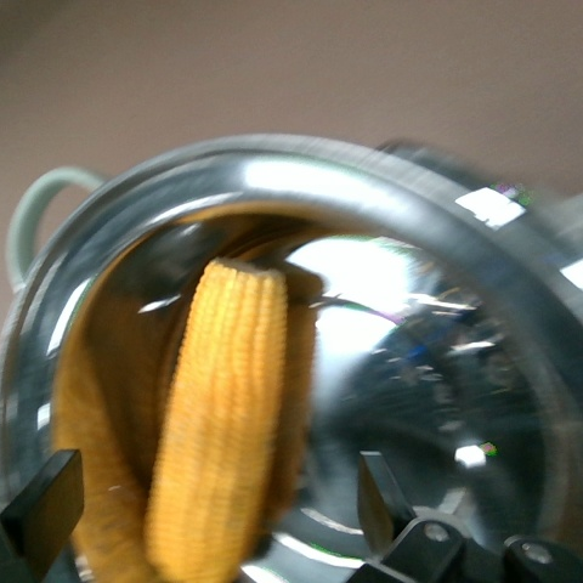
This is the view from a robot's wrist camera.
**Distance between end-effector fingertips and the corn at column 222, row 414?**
Roughly 3.5 centimetres.

